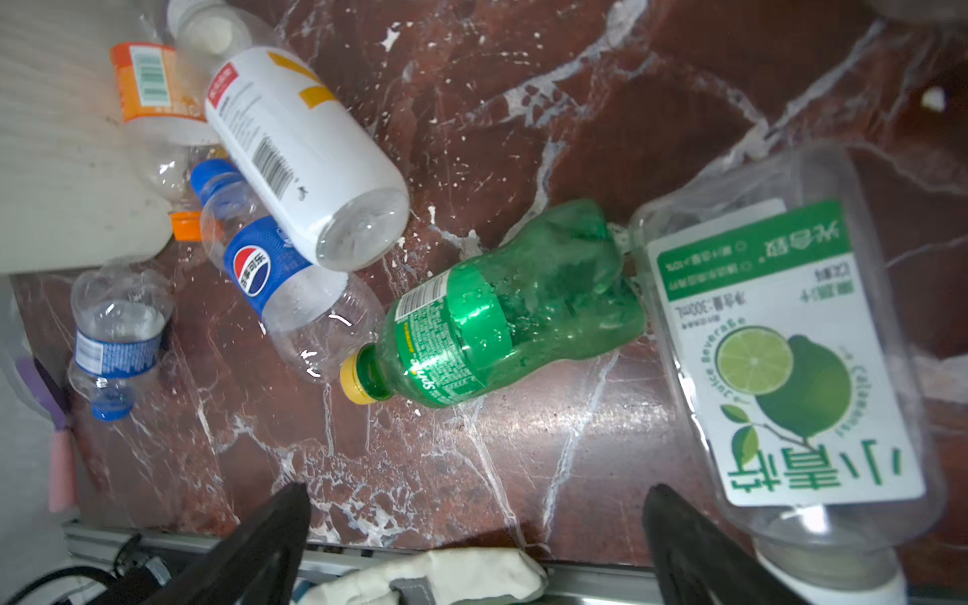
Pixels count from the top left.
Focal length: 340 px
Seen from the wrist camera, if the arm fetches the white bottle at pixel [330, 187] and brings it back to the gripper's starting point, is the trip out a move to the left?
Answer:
Yes
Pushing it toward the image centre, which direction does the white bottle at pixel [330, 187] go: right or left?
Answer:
Right
